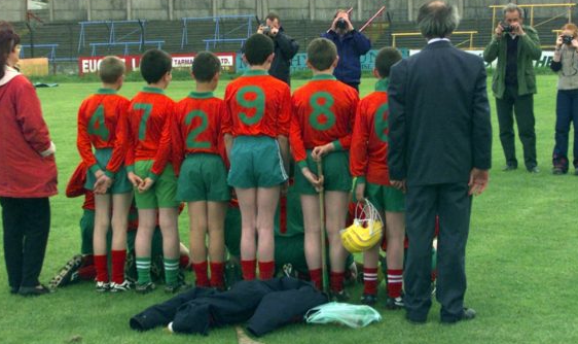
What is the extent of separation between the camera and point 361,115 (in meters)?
6.60

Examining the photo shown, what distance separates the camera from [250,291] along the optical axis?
20.9 feet

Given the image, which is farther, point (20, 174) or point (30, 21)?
point (30, 21)

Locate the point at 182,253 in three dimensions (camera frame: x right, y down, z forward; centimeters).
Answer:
(-91, 70, 799)

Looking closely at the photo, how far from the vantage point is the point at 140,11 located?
5920 centimetres

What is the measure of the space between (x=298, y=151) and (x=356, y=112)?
0.51 meters

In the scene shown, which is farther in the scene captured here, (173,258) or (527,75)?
(527,75)

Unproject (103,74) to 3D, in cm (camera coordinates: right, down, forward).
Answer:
(-148, -78, 743)

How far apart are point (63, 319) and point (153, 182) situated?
1.24 metres

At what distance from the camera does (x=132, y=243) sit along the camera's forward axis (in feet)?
25.9

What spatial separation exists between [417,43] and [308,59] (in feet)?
141

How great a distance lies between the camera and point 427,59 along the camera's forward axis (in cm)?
617

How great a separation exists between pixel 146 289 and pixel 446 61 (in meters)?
2.99

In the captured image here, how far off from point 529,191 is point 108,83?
6.17 metres

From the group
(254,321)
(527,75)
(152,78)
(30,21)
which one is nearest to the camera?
(254,321)

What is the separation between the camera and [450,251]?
6.28m

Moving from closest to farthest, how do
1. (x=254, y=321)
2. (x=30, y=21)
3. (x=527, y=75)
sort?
(x=254, y=321)
(x=527, y=75)
(x=30, y=21)

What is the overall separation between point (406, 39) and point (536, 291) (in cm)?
4377

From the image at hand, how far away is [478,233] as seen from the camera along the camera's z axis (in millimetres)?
9315

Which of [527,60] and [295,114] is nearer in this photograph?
[295,114]

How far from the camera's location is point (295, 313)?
627 centimetres

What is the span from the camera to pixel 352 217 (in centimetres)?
729

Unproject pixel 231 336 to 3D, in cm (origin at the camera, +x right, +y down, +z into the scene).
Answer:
(-38, 108, 616)
